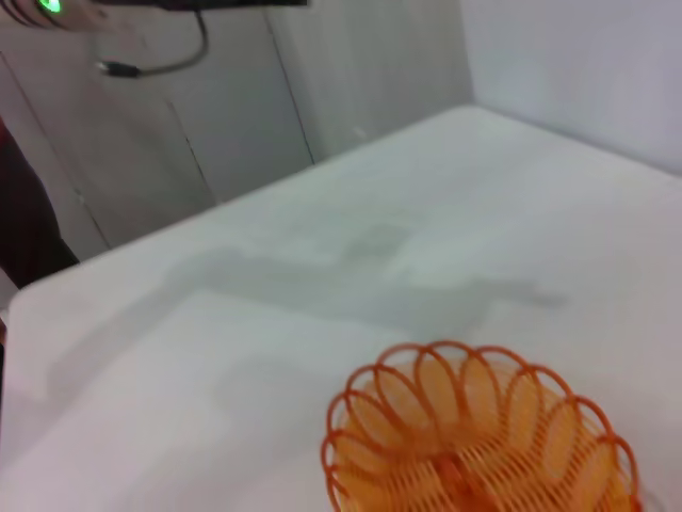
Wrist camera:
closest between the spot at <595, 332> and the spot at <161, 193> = spot at <595, 332>
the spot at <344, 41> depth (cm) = 139.3
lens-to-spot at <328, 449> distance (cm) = 35.3
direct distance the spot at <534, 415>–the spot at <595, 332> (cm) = 12.4
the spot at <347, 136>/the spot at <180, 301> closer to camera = spot at <180, 301>
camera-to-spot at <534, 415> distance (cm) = 35.3
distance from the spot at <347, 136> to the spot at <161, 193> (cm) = 63.6
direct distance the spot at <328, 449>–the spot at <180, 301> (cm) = 30.3
